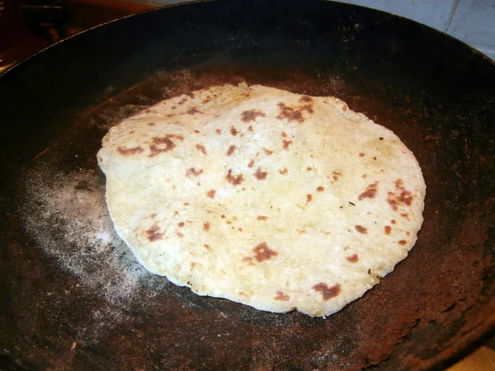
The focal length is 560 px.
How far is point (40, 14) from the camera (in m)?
0.402
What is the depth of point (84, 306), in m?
0.299
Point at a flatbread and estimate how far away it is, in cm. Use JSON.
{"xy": [263, 195], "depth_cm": 32.6}
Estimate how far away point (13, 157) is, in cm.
35.2
